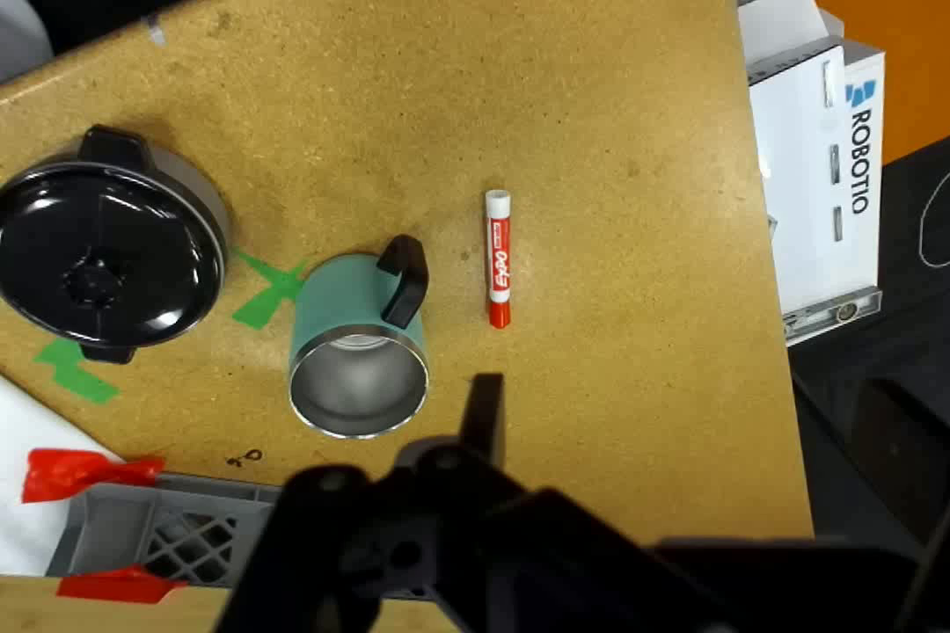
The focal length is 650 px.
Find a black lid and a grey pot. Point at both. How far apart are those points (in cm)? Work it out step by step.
Black lid: pixel (113, 236), depth ≈ 37.0 cm
Grey pot: pixel (208, 196), depth ≈ 42.4 cm
Difference across the image ≈ 4.2 cm
Depth difference = 42.4 - 37.0 = 5.4 cm
Distance = √(difference across the image² + depth difference²) = √(4.2² + 5.4²) = 6.8 cm
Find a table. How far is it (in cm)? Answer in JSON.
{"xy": [634, 221], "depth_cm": 54.2}
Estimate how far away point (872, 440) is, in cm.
15.1
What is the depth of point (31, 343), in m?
0.47
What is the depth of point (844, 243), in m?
0.90
